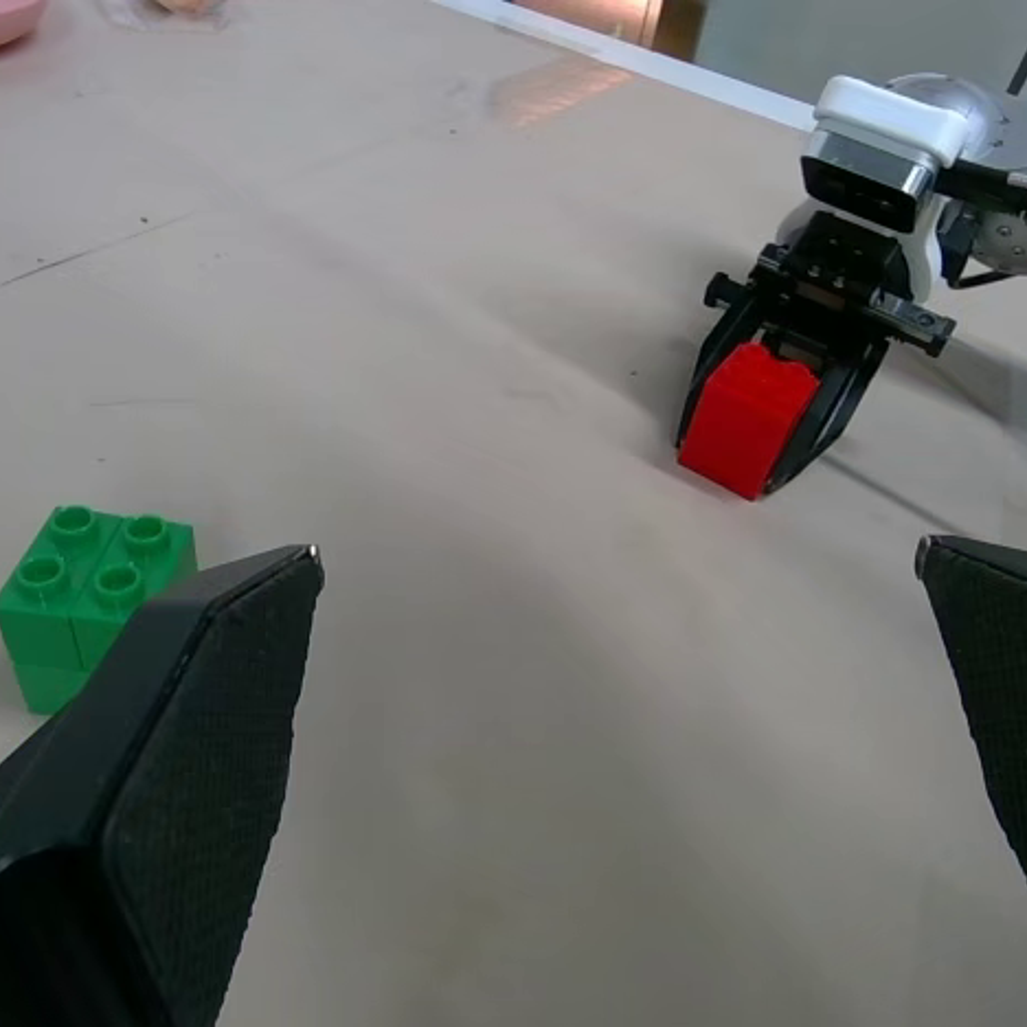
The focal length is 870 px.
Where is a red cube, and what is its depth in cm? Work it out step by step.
Pixel: (749, 420)
Edge pixels: (711, 479), (775, 359)
Span in pixels = √((775 − 711)² + (479 − 359)²) = 136 px
Physical span ≈ 4.7 cm
Depth = focal length × physical span / span in pixels = 870 × 4.7 / 136 = 30.1 cm
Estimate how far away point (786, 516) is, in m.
0.303
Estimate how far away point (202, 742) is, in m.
0.069
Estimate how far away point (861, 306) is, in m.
0.313
